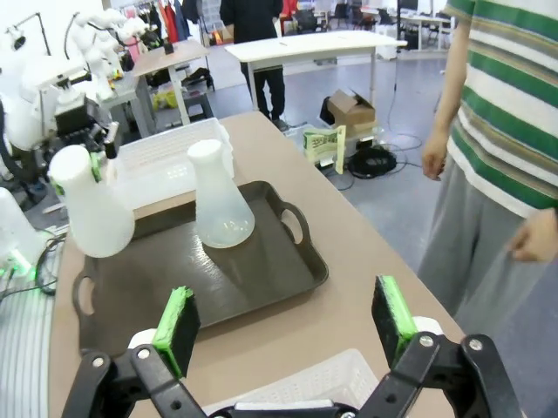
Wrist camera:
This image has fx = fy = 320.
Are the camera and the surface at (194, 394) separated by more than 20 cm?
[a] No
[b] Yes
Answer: [b]
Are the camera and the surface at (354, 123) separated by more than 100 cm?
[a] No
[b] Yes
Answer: [b]
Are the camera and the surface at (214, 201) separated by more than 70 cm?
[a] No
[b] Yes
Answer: [a]
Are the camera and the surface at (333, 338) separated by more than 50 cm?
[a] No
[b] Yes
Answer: [a]
